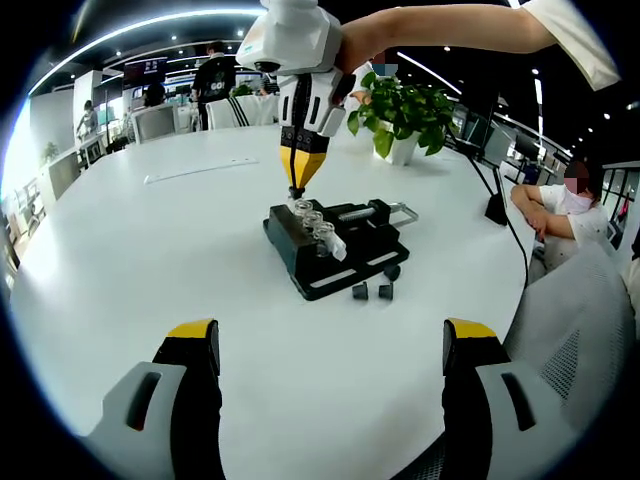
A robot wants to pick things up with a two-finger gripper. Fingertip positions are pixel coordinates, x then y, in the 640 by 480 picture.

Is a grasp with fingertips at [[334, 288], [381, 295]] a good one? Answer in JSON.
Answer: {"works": false, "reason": "blocked"}

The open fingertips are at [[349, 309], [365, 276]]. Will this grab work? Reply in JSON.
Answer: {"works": true}

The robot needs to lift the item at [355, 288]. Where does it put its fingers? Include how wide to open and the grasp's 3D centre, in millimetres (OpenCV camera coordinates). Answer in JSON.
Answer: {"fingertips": [[349, 302], [369, 285]], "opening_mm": 33, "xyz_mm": [34, 63, 208]}

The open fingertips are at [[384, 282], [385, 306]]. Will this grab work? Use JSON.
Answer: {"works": true}

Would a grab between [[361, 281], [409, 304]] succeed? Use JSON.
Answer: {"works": false, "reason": "blocked"}

